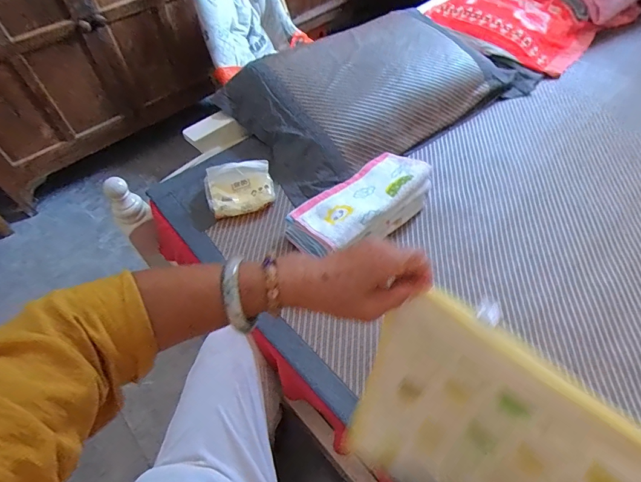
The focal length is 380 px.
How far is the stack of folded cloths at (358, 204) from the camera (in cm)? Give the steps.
Opposite edges: (296, 248), (430, 165)
Actual size ≈ 28.4 cm
Size in pixels = √((430 - 296)² + (248 - 165)²) = 158 px
Depth = focal length × actual size / size in pixels = 380 × 28.4 / 158 = 68.3 cm
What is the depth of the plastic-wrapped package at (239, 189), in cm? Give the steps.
Opposite edges: (205, 195), (273, 181)
Actual size ≈ 13.2 cm
Size in pixels = √((273 - 205)² + (195 - 181)²) = 69 px
Depth = focal length × actual size / size in pixels = 380 × 13.2 / 69 = 72.7 cm
